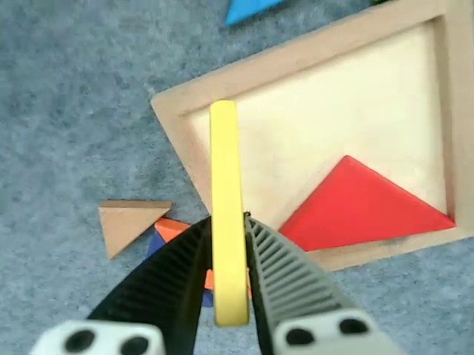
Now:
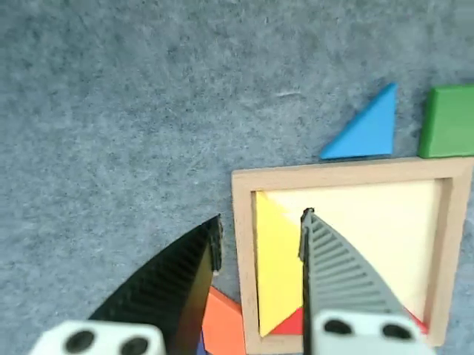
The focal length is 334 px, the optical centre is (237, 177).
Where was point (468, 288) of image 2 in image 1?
out of view
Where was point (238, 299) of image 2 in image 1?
hidden
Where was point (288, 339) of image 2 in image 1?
hidden
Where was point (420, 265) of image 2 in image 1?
[423, 139]
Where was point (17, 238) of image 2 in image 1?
out of view
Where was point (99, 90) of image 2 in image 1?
out of view
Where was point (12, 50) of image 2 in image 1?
out of view
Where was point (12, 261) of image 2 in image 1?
out of view
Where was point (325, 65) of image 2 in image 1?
out of view
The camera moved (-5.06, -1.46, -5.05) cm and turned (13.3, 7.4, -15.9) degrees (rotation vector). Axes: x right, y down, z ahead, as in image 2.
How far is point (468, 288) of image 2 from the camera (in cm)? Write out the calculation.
Match in image 1: out of view, so can't triangulate
Depth ~ 20.1 cm
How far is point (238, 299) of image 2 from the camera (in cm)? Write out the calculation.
Match in image 1: hidden, so can't triangulate
Depth ~ 20.6 cm
